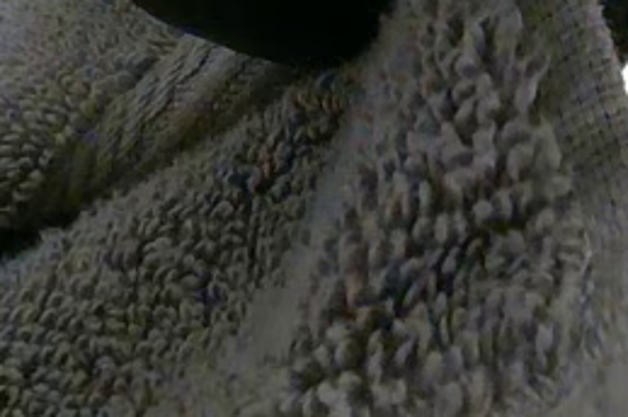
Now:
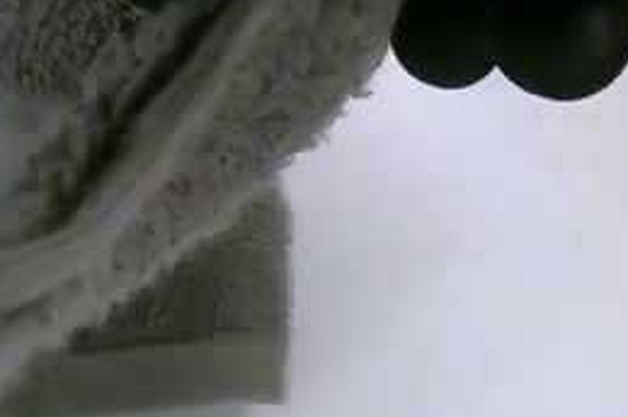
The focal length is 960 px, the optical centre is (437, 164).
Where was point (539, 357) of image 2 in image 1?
out of view
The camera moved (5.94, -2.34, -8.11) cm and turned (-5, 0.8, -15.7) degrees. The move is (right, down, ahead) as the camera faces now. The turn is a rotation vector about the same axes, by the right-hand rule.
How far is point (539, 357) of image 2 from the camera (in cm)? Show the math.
Same point in image 1: out of view, so can't triangulate
Estimated depth ≈ 53.3 cm
